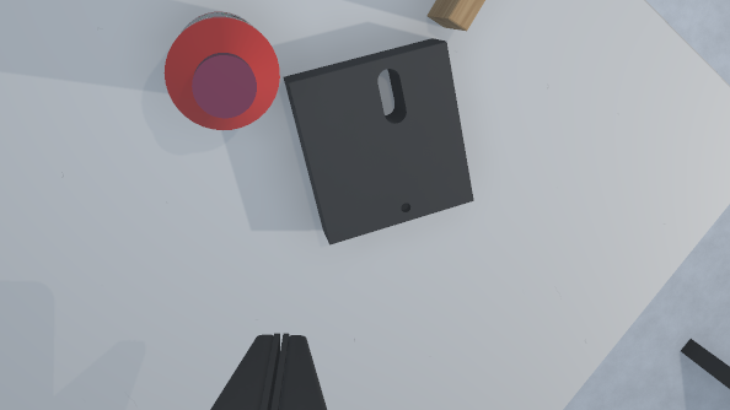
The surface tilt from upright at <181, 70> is 32 degrees.
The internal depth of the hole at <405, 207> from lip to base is 0.6 cm.
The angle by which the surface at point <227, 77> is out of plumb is 90 degrees.
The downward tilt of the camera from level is 65 degrees.
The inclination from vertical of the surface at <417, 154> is 90 degrees.
